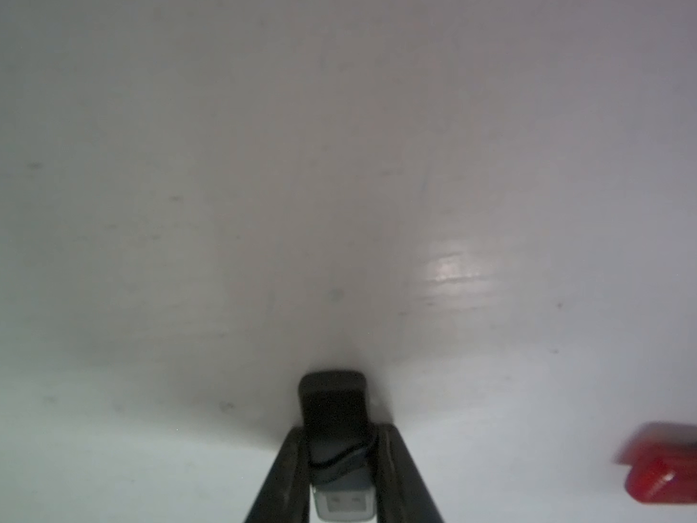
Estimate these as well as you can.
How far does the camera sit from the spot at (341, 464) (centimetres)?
Maybe 8.3 cm.

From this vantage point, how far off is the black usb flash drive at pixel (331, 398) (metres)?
Estimated at 0.076 m.

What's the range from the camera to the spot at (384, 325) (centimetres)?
It's about 7.1 cm away.

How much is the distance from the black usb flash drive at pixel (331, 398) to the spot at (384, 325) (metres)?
I'd say 0.021 m.

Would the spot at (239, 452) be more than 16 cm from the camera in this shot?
no

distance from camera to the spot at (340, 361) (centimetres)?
About 7.5 cm.

